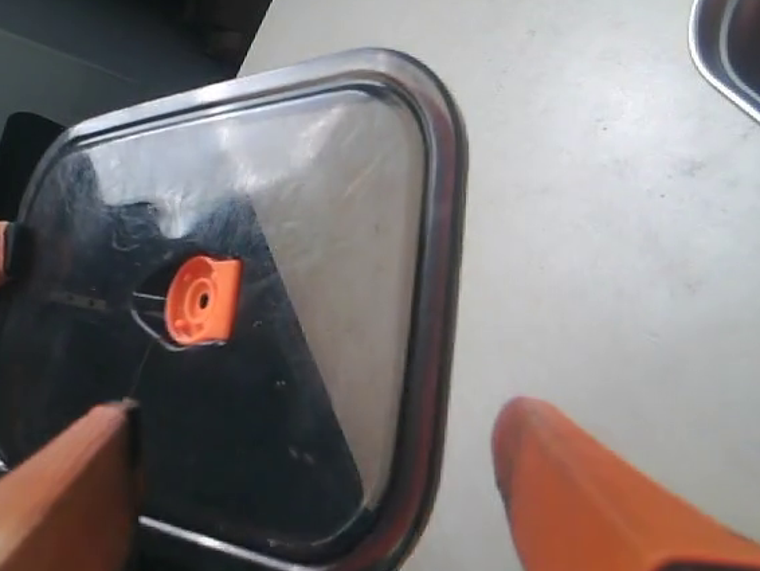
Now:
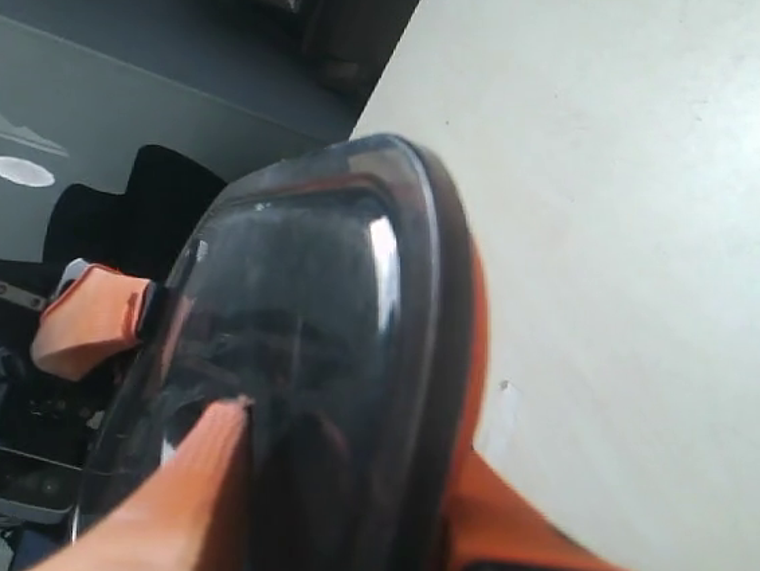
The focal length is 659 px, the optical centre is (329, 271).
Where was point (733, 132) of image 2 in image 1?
[521, 100]
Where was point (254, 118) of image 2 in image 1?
[133, 87]
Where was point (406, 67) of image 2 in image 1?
[271, 38]
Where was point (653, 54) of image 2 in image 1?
[467, 31]
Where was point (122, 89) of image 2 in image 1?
out of view
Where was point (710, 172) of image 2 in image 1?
[504, 135]
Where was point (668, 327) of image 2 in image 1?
[469, 267]
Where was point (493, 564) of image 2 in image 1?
on the gripper
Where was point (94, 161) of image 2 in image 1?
out of view
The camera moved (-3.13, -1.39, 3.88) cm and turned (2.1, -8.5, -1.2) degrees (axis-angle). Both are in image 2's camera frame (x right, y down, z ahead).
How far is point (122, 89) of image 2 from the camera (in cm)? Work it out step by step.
Match in image 1: out of view, so can't triangulate
Depth by eye ≈ 142.4 cm
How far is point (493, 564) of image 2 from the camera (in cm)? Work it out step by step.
Match in image 1: it moves with the camera, so can't triangulate
Depth by eye ≈ 6.9 cm
